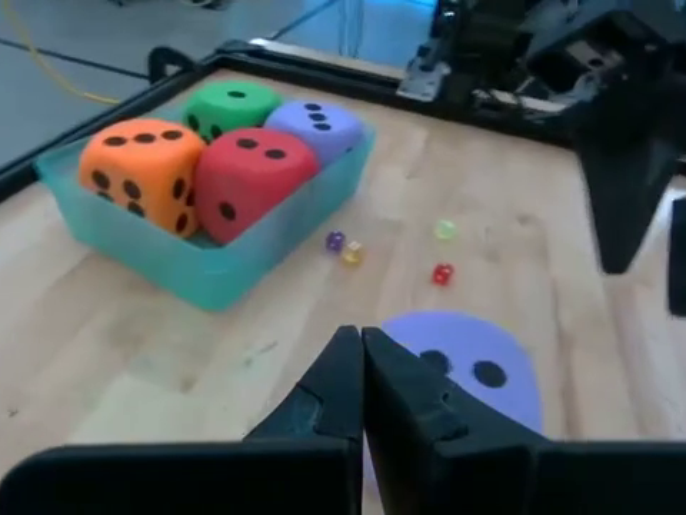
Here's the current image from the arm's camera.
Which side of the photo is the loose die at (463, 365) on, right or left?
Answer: right
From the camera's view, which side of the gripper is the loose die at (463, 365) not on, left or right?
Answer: left
